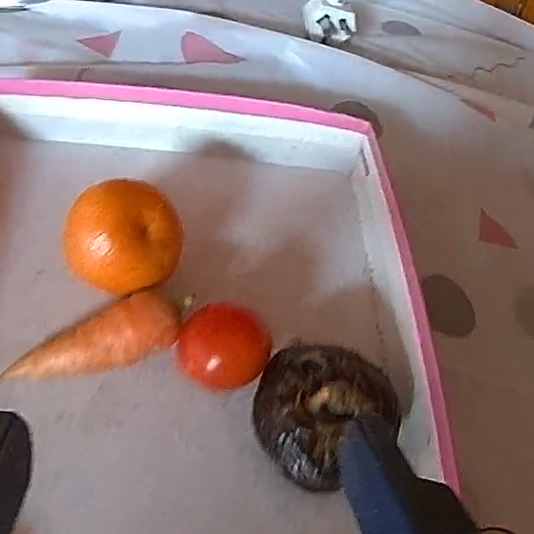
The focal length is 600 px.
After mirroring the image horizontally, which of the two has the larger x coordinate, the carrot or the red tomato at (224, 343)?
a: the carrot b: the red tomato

a

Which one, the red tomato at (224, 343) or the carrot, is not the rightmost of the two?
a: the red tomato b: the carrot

b

